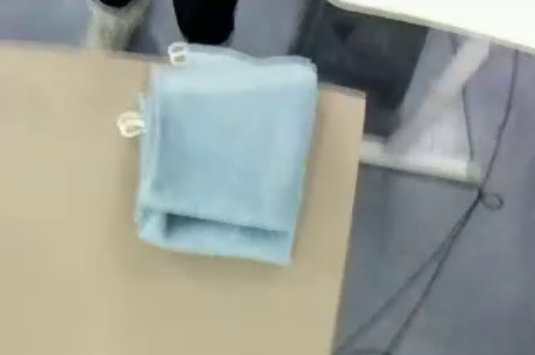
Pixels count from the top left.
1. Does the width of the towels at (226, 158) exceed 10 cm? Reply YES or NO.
YES
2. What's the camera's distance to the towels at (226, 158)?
62.9 cm
